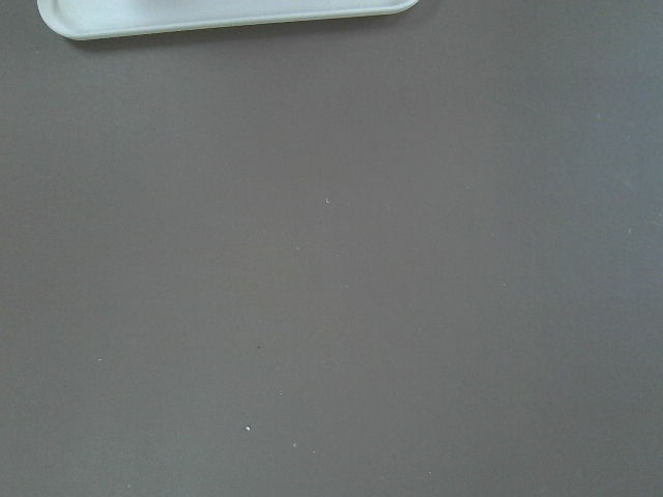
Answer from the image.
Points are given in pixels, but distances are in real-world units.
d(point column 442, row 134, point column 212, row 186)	18.1 cm
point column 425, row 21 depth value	36.8 cm
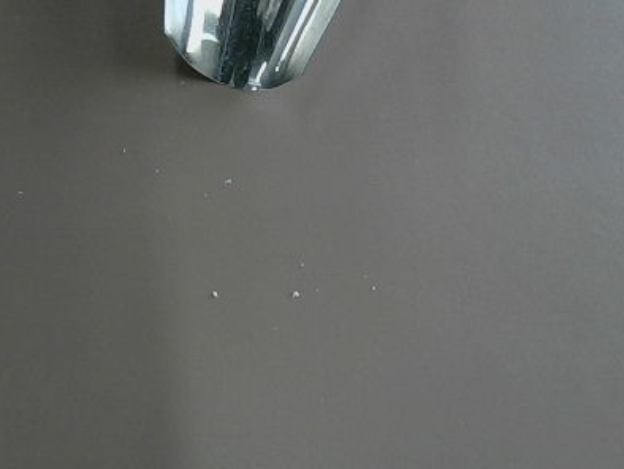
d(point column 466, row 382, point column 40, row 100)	25.1 cm
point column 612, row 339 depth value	37.3 cm
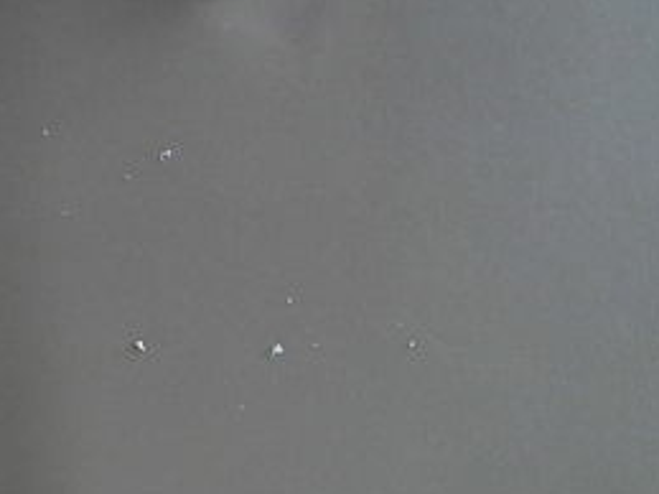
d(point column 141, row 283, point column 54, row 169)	4.2 cm
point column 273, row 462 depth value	34.4 cm
